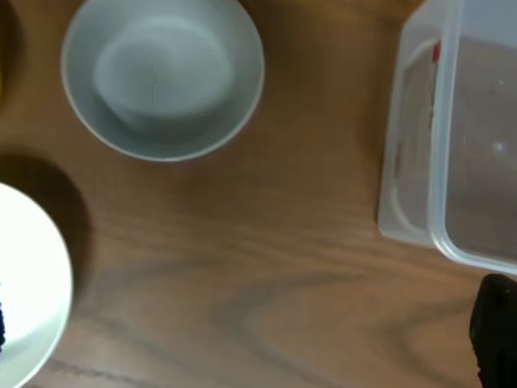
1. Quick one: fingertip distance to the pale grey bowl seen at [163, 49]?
267 mm
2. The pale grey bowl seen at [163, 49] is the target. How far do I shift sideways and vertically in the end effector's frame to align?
46 mm to the left; 32 mm down
